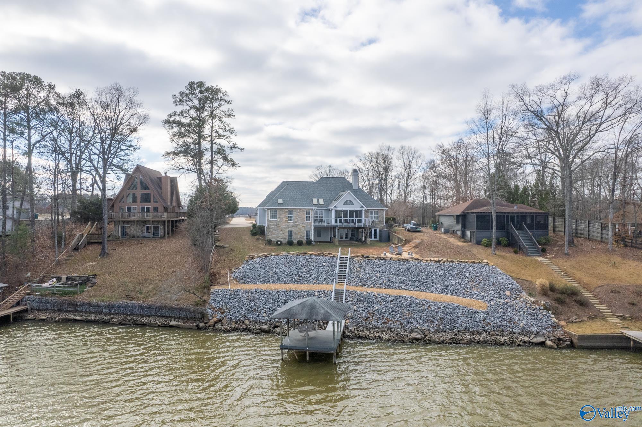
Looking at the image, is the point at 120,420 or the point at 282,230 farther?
the point at 282,230

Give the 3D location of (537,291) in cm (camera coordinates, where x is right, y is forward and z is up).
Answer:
(1326, 1923, -480)

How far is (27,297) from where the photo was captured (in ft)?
65.3

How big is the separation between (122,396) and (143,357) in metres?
3.11

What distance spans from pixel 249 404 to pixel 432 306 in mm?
11253

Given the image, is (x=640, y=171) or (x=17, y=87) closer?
(x=17, y=87)

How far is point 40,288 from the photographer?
69.1 ft

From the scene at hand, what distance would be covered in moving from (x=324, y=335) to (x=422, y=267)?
10818 millimetres

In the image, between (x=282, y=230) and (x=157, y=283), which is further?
(x=282, y=230)

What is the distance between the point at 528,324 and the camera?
16531 millimetres

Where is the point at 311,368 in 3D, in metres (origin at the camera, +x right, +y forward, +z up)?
(-0.40, 13.34, -6.60)

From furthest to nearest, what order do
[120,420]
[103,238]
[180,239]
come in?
[180,239] > [103,238] > [120,420]

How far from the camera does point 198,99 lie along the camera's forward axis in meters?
29.1

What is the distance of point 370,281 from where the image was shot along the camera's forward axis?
2155 centimetres

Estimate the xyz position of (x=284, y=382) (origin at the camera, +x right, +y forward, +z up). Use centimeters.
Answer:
(-141, 1214, -652)

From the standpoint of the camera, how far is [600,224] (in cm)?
2781

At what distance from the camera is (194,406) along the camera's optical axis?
1052 cm

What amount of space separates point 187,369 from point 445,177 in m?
45.7

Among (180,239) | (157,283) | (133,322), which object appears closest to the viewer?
(133,322)

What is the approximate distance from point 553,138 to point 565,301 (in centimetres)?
1535

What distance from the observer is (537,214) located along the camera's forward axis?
94.5 feet

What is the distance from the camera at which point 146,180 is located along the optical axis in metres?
32.2

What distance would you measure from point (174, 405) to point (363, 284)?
13388mm
